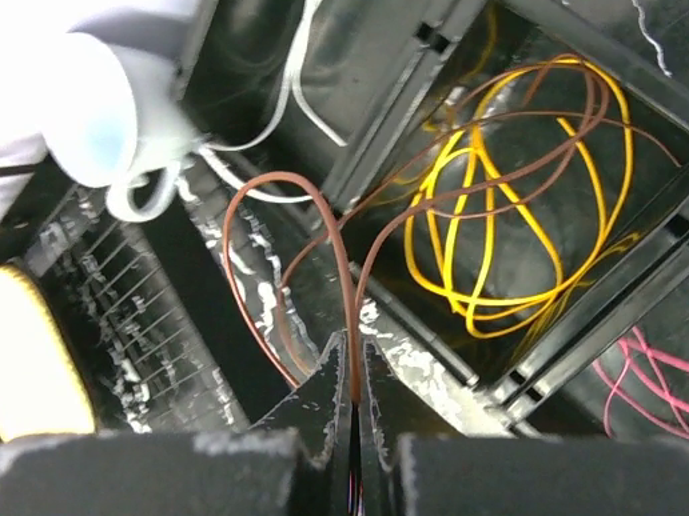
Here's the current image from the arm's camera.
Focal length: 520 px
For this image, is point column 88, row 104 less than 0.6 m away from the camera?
yes

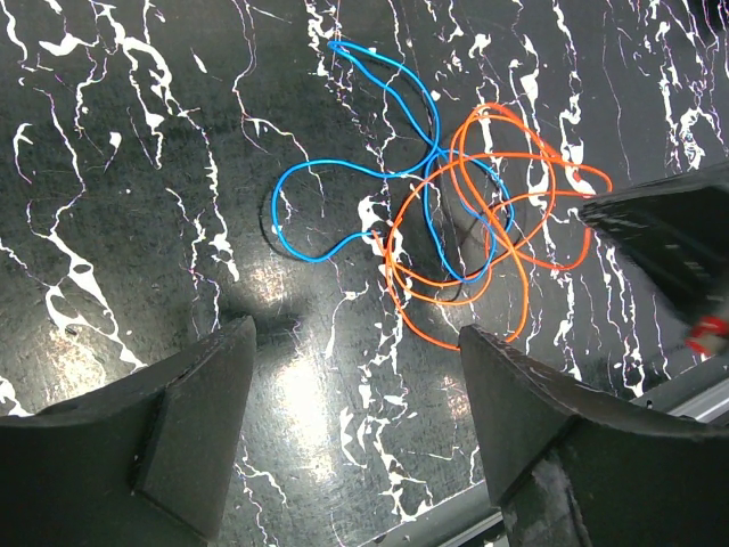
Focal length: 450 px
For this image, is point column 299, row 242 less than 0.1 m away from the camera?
no

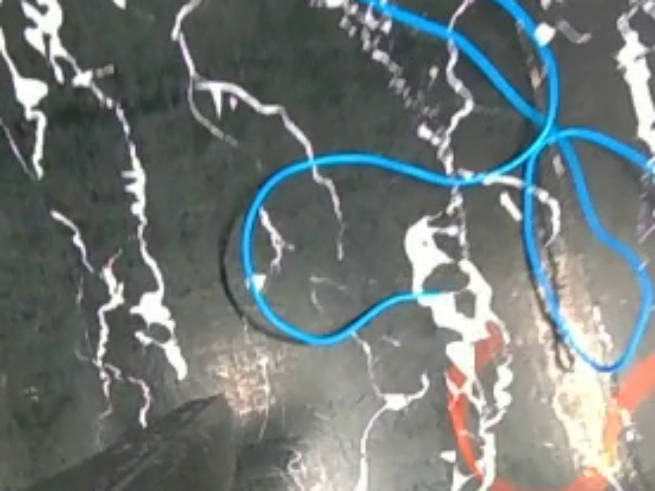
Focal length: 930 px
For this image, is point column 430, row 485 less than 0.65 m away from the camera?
yes

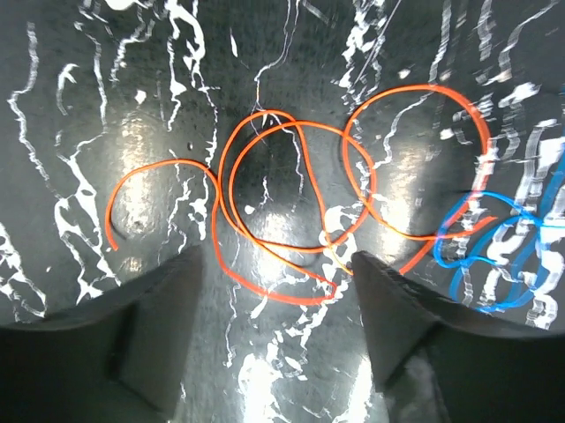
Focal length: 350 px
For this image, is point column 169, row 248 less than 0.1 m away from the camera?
no

